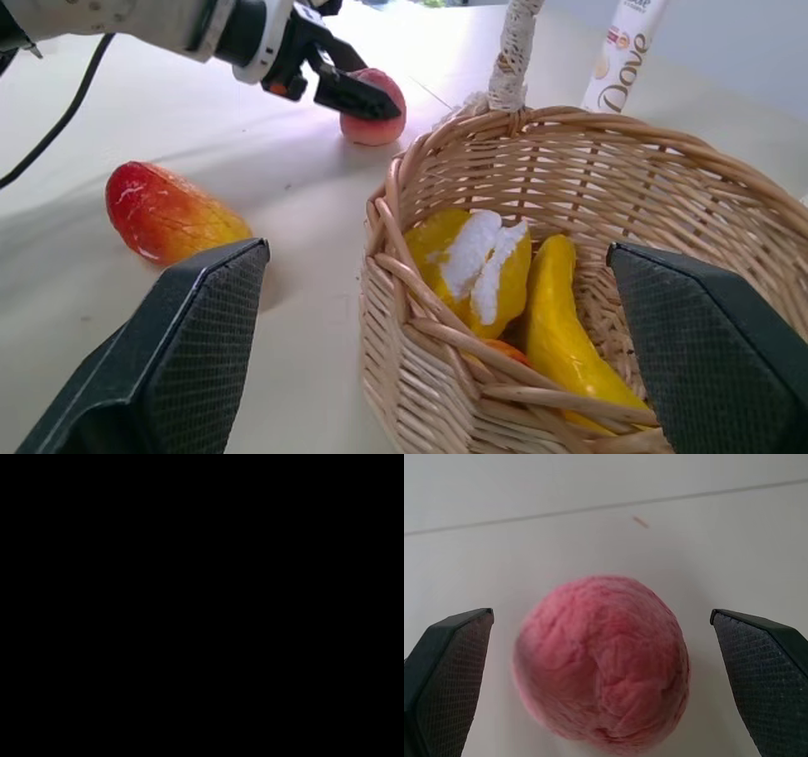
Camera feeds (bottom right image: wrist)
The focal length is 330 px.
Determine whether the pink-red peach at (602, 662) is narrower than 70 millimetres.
yes
